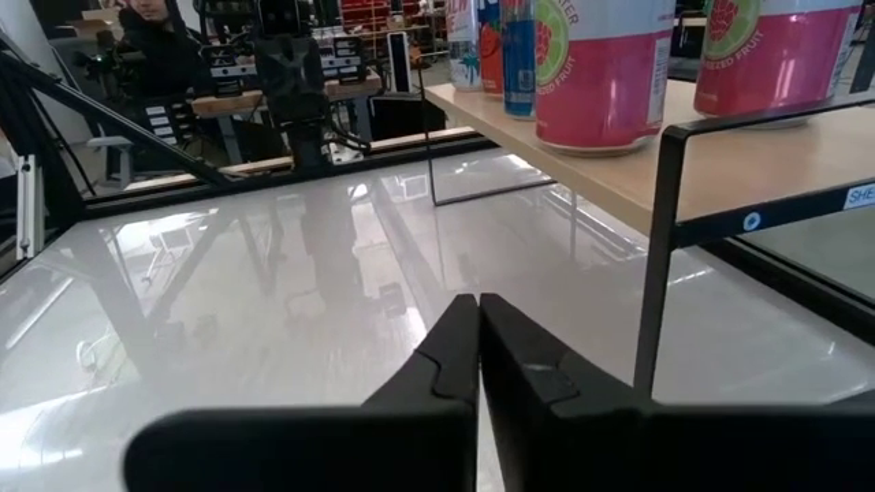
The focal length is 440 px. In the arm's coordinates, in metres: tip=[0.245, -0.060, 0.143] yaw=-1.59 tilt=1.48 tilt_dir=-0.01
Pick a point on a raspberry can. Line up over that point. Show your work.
Raspberry can: pixel (490, 28)
Spot straight below the gripper: below the picture
Offset right in the picture: about 0.039 m
Offset up in the picture: about 0.323 m
Picture right, in the arm's axes = (cos(yaw), sin(yaw)) = (cos(-1.59), sin(-1.59)) = (-0.019, -1.000)
Picture up, in the arm's axes = (-sin(yaw), cos(yaw)) = (1.000, -0.019)
Move = offset right * picture right + offset up * picture up = 0.039 * (-0.019, -1.000) + 0.323 * (1.000, -0.019) = (0.322, -0.045) m
Target = tip + move = (0.245, -0.060) + (0.322, -0.045) = (0.567, -0.105) m
Distance to move = sqrt(0.322^2 + (-0.045)^2) = 0.325 m
Lined up already (within 0.02 m)? 0.325 >= 0.02, so no
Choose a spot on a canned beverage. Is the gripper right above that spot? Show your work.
Canned beverage: pixel (462, 82)
Spot straight below the gripper: below the picture
Offset right in the picture: about 0.016 m
Offset up in the picture: about 0.387 m
Picture right, in the arm's axes = (cos(yaw), sin(yaw)) = (cos(-1.59), sin(-1.59)) = (-0.019, -1.000)
Picture up, in the arm's axes = (-sin(yaw), cos(yaw)) = (1.000, -0.019)
Move = offset right * picture right + offset up * picture up = 0.016 * (-0.019, -1.000) + 0.387 * (1.000, -0.019) = (0.387, -0.023) m
Target = tip + move = (0.245, -0.060) + (0.387, -0.023) = (0.632, -0.083) m
Distance to move = sqrt(0.387^2 + (-0.023)^2) = 0.388 m
Lined up (within 0.02 m)? 0.388 >= 0.02, so no
